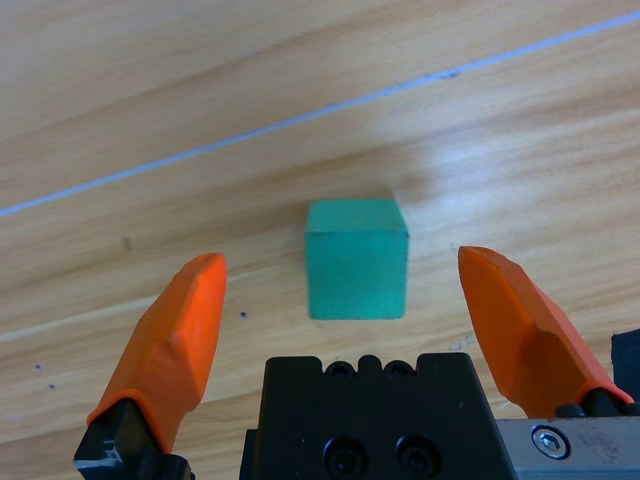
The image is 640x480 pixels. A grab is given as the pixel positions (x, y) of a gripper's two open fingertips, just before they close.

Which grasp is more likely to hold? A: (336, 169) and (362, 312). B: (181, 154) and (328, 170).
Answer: A

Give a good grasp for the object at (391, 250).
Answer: [[288, 246], [421, 246]]

